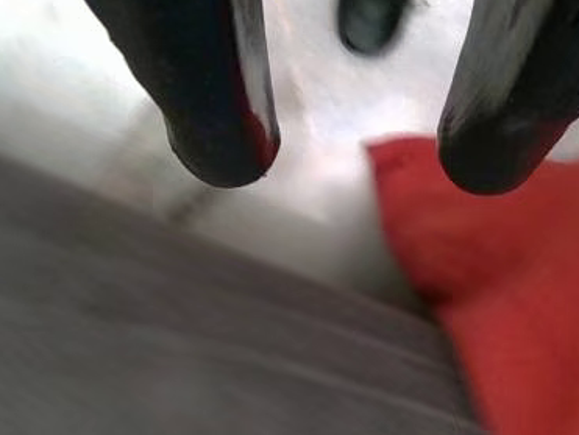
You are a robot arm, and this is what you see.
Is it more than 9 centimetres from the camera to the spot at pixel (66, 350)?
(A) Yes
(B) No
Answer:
A
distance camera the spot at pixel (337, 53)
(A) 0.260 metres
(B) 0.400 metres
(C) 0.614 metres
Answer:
C
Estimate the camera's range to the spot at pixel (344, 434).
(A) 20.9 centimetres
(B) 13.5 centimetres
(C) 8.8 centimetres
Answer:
A
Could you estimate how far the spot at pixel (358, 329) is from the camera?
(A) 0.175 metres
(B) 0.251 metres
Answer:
B
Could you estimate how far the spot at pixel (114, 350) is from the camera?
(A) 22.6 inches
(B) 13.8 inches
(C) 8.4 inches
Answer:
C
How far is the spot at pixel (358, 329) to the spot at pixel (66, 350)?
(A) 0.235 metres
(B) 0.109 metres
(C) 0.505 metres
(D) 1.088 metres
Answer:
B
